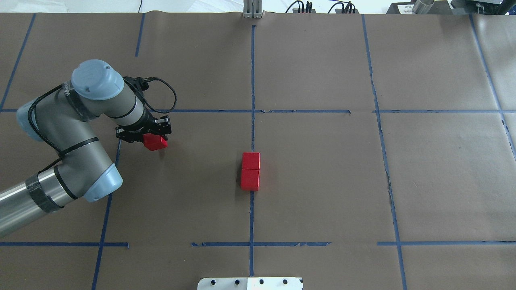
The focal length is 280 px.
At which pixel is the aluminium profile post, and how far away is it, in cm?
(252, 9), 99.2 cm
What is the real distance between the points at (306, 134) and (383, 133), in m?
0.235
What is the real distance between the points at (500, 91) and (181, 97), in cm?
105.1
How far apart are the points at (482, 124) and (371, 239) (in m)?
0.529
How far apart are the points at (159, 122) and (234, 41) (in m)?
0.441
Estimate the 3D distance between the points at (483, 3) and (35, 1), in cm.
187.1
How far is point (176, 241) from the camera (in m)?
0.758
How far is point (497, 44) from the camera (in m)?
0.994
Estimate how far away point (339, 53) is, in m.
0.981
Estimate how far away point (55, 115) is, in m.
0.512
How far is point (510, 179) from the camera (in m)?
0.824
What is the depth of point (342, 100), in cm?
91.8
